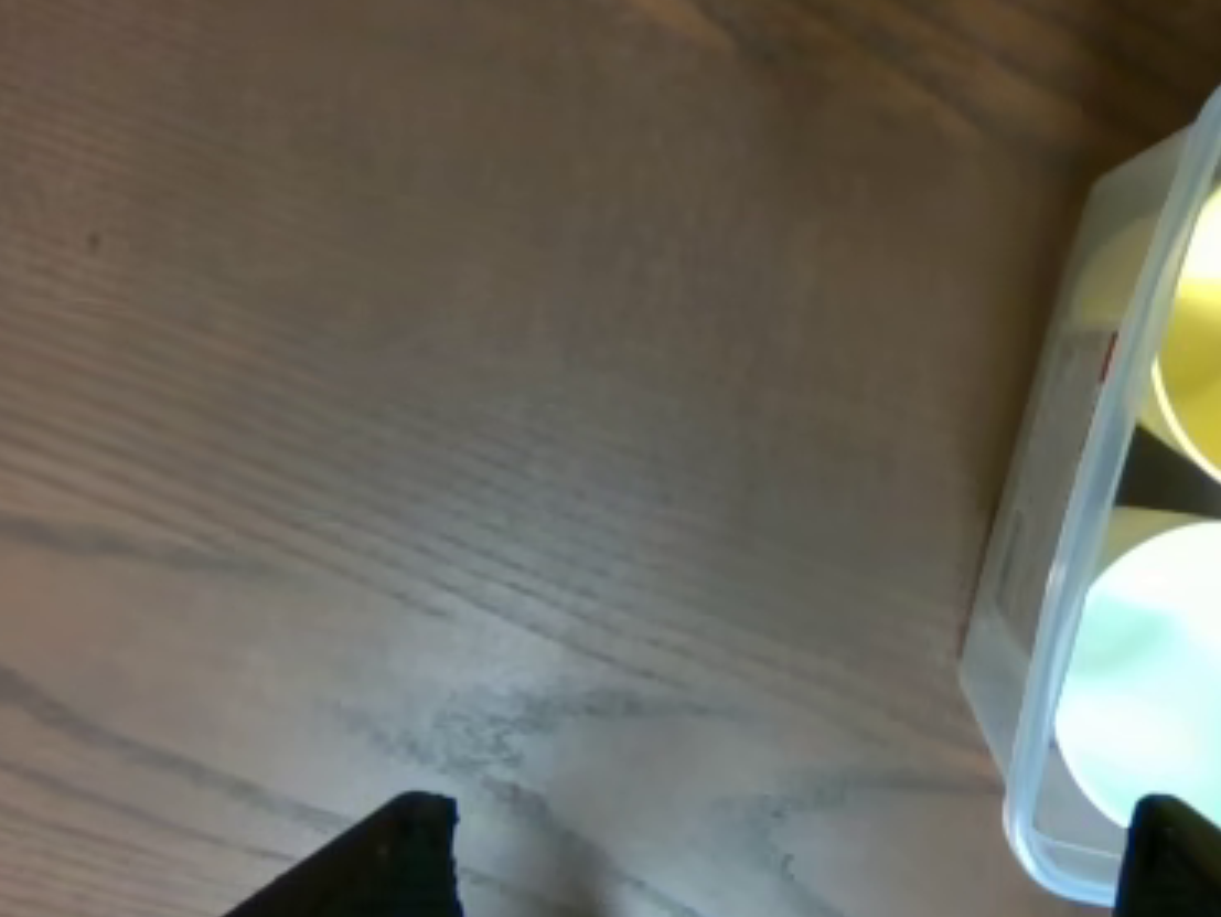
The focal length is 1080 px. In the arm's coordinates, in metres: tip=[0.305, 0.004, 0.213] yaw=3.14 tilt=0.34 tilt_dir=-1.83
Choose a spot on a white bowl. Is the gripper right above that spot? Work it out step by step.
White bowl: pixel (1216, 700)
Where the gripper would land: (704, 489)
Offset right in the image: about 0.115 m
Offset up in the image: about -0.037 m
Image right, in the arm's axes = (cos(yaw), sin(yaw)) = (cos(3.14), sin(3.14)) = (-1.000, 0.002)
Image up, in the arm's axes = (-sin(yaw), cos(yaw)) = (-0.002, -1.000)
Move = offset right * image right + offset up * image up = 0.115 * (-1.000, 0.002) + (-0.037) * (-0.002, -1.000) = (-0.115, 0.037) m
Goal = tip + move = (0.305, 0.004) + (-0.115, 0.037) = (0.190, 0.041) m
Distance to move = sqrt((-0.115)^2 + 0.037^2) = 0.121 m
Lined up (within 0.02 m)? 0.121 >= 0.02, so no
